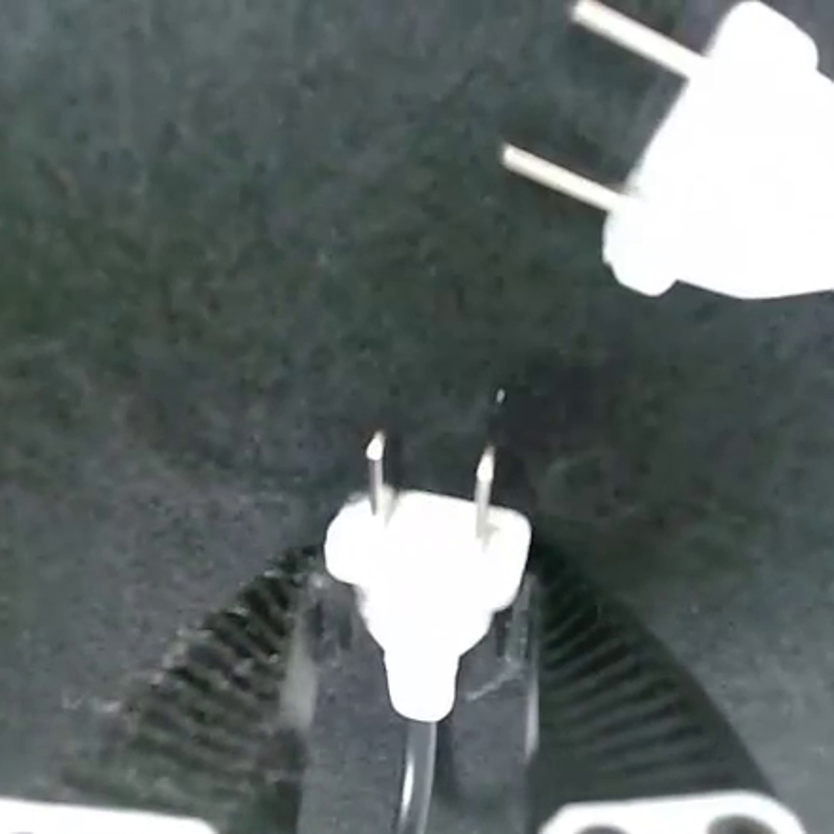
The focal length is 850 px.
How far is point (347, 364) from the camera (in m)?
0.089
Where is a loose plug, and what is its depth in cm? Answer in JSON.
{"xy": [789, 180], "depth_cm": 7.3}
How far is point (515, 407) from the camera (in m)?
0.093
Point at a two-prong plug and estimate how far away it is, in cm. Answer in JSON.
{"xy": [420, 549], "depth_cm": 9.8}
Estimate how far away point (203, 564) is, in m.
0.108
